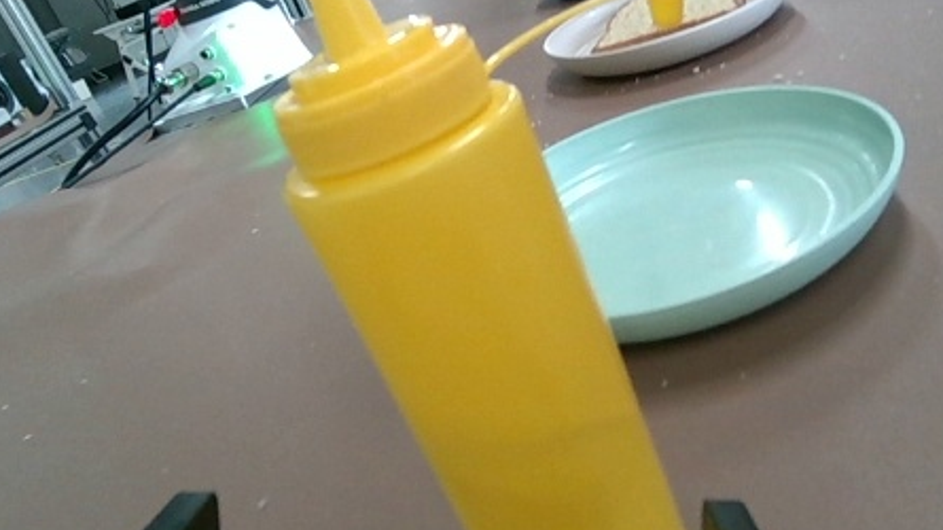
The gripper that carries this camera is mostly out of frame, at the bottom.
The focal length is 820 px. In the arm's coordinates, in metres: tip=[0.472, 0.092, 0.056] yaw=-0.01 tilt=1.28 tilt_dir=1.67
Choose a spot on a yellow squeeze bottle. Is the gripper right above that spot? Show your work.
Yellow squeeze bottle: at (467, 342)
Where the gripper would land: (468, 516)
Offset right in the picture ≈ 0.016 m
Offset up in the picture ≈ -0.002 m
Picture right, in the arm's axes = (cos(yaw), sin(yaw)) = (cos(-0.01), sin(-0.01)) = (1.000, -0.010)
Picture up, in the arm's axes = (-sin(yaw), cos(yaw)) = (0.010, 1.000)
Move = offset right × picture right + offset up × picture up = 0.016 × (1.000, -0.010) + (-0.002) × (0.010, 1.000) = (0.016, -0.002) m
New position = tip + move = (0.472, 0.092) + (0.016, -0.002) = (0.488, 0.090) m
Distance to move = √(0.016² + (-0.002)²) = 0.016 m
Lined up (within 0.02 m)? 0.016 < 0.02, so yes
